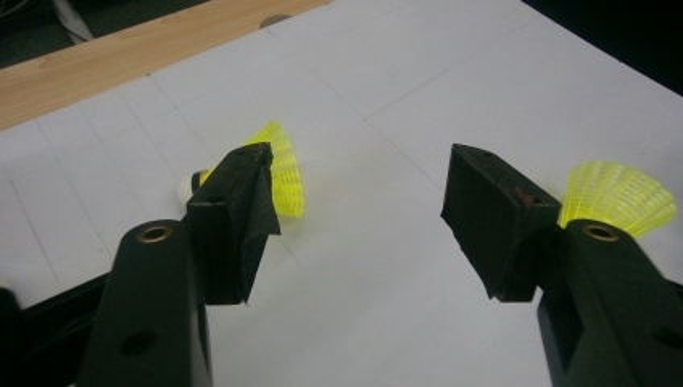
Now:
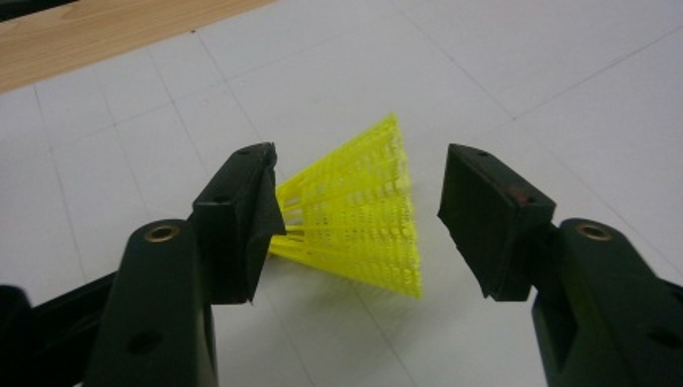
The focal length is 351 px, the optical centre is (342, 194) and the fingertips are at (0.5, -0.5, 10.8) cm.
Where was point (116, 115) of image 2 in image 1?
[101, 135]
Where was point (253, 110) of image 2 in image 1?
[197, 126]
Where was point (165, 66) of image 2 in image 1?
[130, 100]
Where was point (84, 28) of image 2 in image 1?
[59, 74]
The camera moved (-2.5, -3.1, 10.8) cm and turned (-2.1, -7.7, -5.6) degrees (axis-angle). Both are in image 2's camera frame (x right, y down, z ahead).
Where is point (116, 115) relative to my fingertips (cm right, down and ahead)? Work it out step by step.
In image 1: (101, 135)
Lens distortion: small
Corrected for the turn = (101, 135) rotated by (2.1, 7.7, 5.6) degrees = (170, 107)
Shift in x = 170 − 116 = 54 px
Pixels from centre = 170 − 342 = -172 px
Depth = (focal length × move right − pixels from centre × move ahead) ÷ shift = (351 × (-2.5) − (-172) × 10.8) ÷ 54 = (-877.5 − (-1857.6)) ÷ 54 = 980.1 ÷ 54 = 18.2 cm
Right of the camera = (x − centre x) × depth ÷ focal length = (116 − 342) × 18.2 ÷ 351 = -11.7 cm
Down from the camera = (y − centre y) × depth ÷ focal length = (115 − 194) × 18.2 ÷ 351 = -4.1 cm
From the fingertips = (right, down, depth) − fingertips = (-11.7, -4.1, 18.2) − (0.5, -0.5, 10.8) = (-12.2, -3.6, 7.4) cm
Between the fingers? no
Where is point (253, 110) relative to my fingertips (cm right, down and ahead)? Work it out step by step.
In image 1: (197, 126)
Lens distortion: small
Corrected for the turn = (197, 126) rotated by (2.1, 7.7, 5.6) degrees = (256, 105)
Shift in y = 105 − 110 = -5 px, too small to triangulate
Depth ≈ 18.5 cm
Right of the camera = (x − centre x) × depth ÷ focal length = (253 − 342) × 18.5 ÷ 351 = -4.7 cm
Down from the camera = (y − centre y) × depth ÷ focal length = (110 − 194) × 18.5 ÷ 351 = -4.4 cm
From the fingertips = (right, down, depth) − fingertips = (-4.7, -4.4, 18.5) − (0.5, -0.5, 10.8) = (-5.2, -3.9, 7.7) cm
Between the fingers? no
